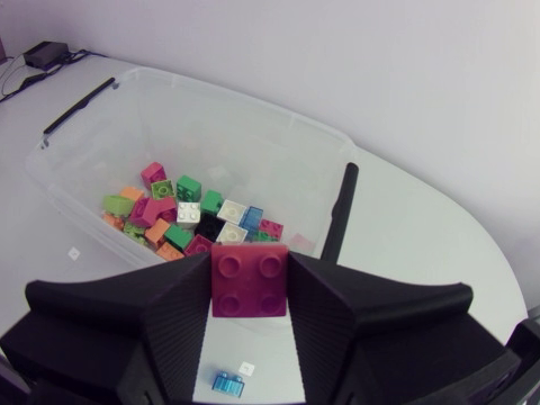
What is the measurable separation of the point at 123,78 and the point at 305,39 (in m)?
0.33

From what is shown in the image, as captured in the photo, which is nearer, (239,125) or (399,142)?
(239,125)

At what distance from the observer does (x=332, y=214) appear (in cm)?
18.0

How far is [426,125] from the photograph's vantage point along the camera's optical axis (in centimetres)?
42.0

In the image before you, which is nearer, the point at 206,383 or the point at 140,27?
the point at 206,383

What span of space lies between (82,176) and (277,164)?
0.748ft

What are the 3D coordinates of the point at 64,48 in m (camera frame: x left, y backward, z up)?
(0.701, -0.544, 0.525)

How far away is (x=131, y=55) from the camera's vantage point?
55.7 centimetres

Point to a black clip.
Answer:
(342, 214)

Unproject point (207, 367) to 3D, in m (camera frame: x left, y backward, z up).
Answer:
(0.069, -0.249, -0.195)

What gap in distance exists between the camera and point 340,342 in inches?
1.85

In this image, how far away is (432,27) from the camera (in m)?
0.28

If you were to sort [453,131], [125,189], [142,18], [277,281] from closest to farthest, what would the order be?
[277,281], [125,189], [453,131], [142,18]

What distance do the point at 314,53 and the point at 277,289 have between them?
0.45 m

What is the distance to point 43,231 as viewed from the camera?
0.28 meters

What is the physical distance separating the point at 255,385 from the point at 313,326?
25.8cm

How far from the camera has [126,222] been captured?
300 mm

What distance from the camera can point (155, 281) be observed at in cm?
5.7

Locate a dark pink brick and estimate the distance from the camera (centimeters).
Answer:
(249, 281), 9.6 centimeters
